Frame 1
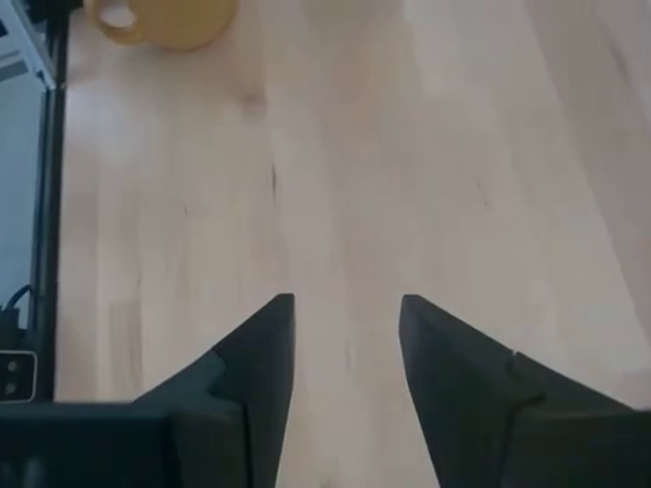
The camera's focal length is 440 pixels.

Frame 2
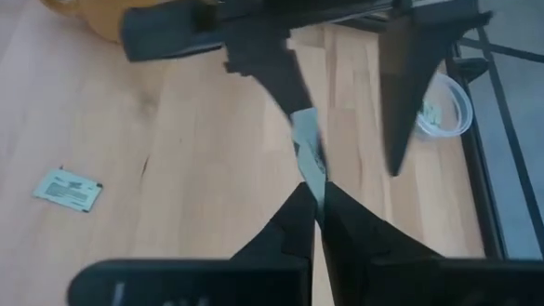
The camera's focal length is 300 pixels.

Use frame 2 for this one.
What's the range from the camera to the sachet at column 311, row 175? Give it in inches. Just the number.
3.8
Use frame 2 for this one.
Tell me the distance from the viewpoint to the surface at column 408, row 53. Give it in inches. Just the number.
4.5
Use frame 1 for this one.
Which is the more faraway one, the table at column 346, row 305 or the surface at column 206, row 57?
surface at column 206, row 57
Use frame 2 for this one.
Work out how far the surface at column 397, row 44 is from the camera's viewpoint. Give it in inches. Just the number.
4.9
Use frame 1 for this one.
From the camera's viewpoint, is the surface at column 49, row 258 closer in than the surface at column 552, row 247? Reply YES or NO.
NO
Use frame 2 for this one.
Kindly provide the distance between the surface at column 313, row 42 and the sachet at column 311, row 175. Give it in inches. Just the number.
17.3
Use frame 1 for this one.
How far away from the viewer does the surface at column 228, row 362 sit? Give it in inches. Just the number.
2.6
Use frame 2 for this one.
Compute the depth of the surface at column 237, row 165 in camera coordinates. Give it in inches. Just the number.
15.5
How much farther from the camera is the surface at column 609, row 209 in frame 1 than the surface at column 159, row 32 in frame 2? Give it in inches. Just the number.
8.2
